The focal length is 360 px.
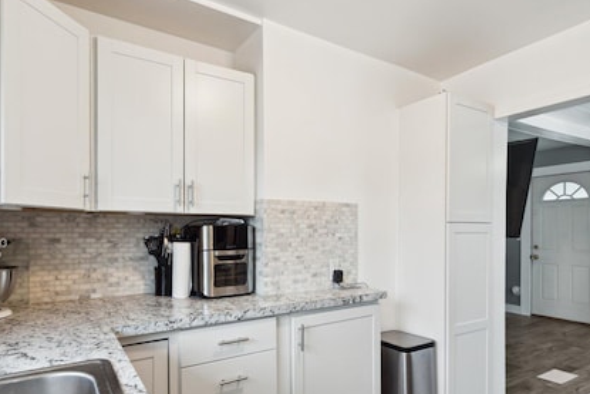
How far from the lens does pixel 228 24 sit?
2.12 metres

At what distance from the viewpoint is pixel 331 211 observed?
233 centimetres

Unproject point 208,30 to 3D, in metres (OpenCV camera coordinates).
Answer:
(-0.52, -0.97, 2.17)

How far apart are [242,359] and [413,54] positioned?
223 cm

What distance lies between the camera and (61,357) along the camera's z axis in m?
0.96

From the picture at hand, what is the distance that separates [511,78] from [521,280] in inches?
176

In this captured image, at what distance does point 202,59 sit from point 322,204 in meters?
1.19

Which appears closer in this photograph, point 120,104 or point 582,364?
point 120,104

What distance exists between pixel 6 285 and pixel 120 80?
1.02 m

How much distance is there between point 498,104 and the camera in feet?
8.47

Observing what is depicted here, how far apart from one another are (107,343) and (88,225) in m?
0.98

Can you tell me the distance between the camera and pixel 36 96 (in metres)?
1.41

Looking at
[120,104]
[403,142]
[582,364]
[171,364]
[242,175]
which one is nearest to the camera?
[171,364]

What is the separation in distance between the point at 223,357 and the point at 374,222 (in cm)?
141

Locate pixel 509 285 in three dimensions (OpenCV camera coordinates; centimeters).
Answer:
(349, 146, 599)

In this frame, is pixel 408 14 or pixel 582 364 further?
pixel 582 364

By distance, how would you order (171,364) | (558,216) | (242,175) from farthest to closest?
(558,216), (242,175), (171,364)

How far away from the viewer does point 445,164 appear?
2.29m

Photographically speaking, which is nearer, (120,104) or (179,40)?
(120,104)

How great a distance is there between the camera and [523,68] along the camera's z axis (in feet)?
8.10

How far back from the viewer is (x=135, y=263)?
198 centimetres

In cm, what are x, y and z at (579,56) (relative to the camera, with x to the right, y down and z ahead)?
(164, -81, 221)

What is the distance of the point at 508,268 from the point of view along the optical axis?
5.98 m
